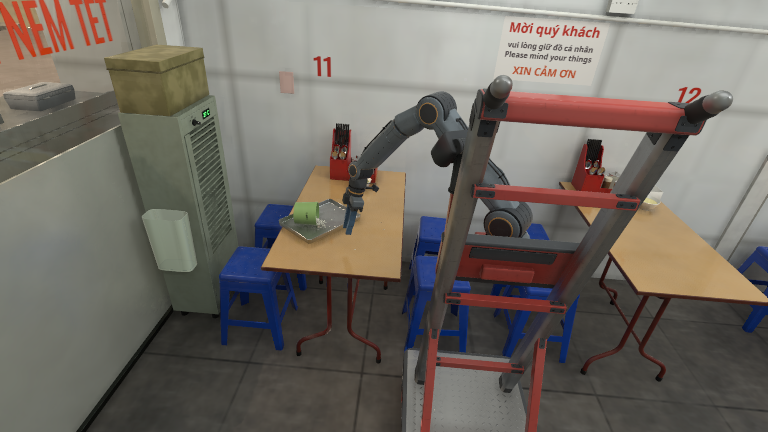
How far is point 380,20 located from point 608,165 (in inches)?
61.91

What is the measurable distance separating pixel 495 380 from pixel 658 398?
0.903 m

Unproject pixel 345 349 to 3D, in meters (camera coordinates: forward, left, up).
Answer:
(2.170, 0.207, -0.719)

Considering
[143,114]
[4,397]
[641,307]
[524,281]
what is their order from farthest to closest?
1. [641,307]
2. [143,114]
3. [4,397]
4. [524,281]

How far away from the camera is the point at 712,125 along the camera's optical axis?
2255 millimetres

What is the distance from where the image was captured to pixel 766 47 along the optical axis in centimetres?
204.3

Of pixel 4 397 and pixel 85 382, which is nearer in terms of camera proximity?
pixel 4 397

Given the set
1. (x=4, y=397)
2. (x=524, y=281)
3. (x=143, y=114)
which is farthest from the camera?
(x=143, y=114)

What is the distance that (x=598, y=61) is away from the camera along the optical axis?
6.981ft

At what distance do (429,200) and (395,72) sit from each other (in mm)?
827

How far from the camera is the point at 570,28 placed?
2058 mm

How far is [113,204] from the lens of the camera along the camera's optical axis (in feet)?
5.895

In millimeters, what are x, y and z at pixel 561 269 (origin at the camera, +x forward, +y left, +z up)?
(1243, -548, -165)

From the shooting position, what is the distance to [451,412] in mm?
1679

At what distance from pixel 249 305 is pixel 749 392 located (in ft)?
8.981

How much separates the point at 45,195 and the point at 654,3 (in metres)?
2.776

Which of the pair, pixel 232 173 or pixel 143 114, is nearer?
pixel 143 114

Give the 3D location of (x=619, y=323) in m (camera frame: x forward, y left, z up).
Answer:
(2.456, -1.437, -0.656)

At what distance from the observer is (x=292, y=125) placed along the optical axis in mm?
2419

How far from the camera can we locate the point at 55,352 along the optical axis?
5.073 ft

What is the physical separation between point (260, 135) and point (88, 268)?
3.814ft

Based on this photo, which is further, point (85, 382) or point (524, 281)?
point (85, 382)

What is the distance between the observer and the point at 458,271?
1.292m
